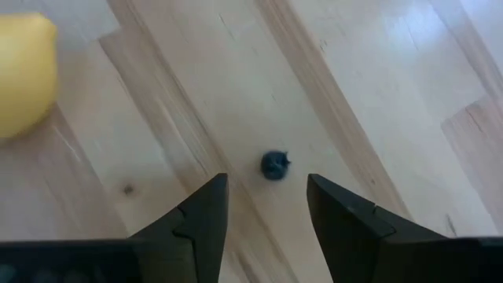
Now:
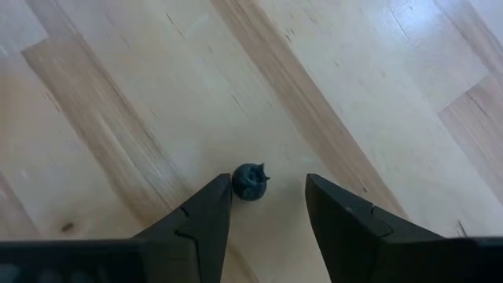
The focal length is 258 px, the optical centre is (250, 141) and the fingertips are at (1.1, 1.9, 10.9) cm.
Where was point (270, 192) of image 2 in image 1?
[293, 173]
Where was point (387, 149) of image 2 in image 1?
[394, 150]
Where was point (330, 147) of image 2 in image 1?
[347, 142]
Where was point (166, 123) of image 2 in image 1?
[214, 110]
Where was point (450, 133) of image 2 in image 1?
[449, 142]
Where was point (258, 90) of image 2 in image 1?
[292, 90]
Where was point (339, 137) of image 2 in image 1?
[355, 136]
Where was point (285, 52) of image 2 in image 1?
[318, 60]
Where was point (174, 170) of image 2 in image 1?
[218, 150]
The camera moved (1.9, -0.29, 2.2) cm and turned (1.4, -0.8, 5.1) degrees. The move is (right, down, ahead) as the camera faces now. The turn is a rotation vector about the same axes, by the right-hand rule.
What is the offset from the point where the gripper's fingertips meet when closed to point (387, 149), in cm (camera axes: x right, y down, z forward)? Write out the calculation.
In image 1: (394, 150)
Lens distortion: small, but the point shifts too little to triangulate reliably
Depth ≈ 12.5 cm
Right of the camera = (x - centre x) × depth / focal length = (387 - 250) × 12.5 / 258 = 6.6 cm
Down from the camera = (y - centre y) × depth / focal length = (149 - 141) × 12.5 / 258 = 0.4 cm
From the fingertips = (right, down, depth) - fingertips = (6.6, 0.4, 12.5) - (1.1, 1.9, 10.9) = (5.5, -1.5, 1.6) cm
Would closing now pinch that exact spot? no
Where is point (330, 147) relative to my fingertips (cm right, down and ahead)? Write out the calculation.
In image 1: (347, 142)
Lens distortion: small
Corrected for the turn = (347, 142) rotated by (-1.4, 0.8, -5.1) degrees = (351, 139)
Shift in x = 351 - 330 = 21 px
Pixels from centre = 351 - 250 = 101 px
Depth = (focal length × move right - pixels from centre × move ahead) / shift = (258 × 1.9 - 101 × 2.2) / 21 = (490.2 - 222.2) / 21 = 268 / 21 = 12.8 cm
Right of the camera = (x - centre x) × depth / focal length = (330 - 250) × 12.8 / 258 = 4.0 cm
Down from the camera = (y - centre y) × depth / focal length = (147 - 141) × 12.8 / 258 = 0.3 cm
From the fingertips = (right, down, depth) - fingertips = (4.0, 0.3, 12.8) - (1.1, 1.9, 10.9) = (2.9, -1.6, 1.9) cm
Would closing now pinch that exact spot? no
